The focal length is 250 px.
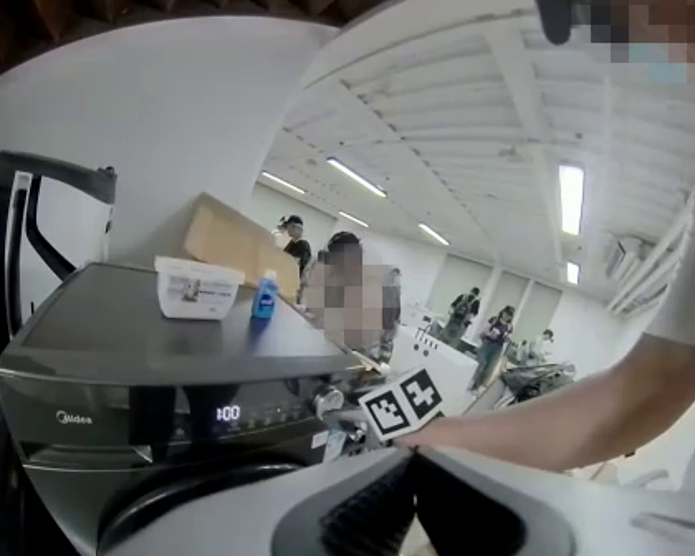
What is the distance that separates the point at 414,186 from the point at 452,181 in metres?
0.855

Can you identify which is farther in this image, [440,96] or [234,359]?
[440,96]

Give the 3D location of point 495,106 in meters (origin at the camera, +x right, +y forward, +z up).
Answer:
(1.110, 1.676, 1.479)

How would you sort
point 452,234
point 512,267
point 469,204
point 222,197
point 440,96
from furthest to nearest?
1. point 452,234
2. point 512,267
3. point 469,204
4. point 440,96
5. point 222,197

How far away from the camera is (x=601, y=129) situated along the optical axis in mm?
1118

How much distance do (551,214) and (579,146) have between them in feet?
3.672

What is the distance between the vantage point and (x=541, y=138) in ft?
4.664

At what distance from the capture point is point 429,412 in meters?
0.259

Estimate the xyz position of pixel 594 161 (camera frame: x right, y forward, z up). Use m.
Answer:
(1.922, 1.387, 1.098)

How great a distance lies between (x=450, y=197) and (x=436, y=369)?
274.3 centimetres

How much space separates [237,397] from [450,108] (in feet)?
8.691

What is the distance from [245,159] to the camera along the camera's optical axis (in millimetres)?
1636

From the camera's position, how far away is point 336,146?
402.7 centimetres

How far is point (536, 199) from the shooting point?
8.130 feet

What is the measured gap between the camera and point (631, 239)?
5.746 feet

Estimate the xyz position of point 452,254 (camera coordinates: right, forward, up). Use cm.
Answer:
(215.7, 493.0, 55.8)

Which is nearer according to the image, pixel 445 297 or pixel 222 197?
pixel 222 197

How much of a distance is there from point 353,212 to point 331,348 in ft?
16.653

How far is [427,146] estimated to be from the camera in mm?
2841

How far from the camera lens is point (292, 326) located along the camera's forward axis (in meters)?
0.623

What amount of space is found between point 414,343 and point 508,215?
7.981 ft

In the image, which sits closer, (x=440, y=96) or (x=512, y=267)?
(x=440, y=96)

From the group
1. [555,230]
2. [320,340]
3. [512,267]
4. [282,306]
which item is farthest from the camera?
[512,267]
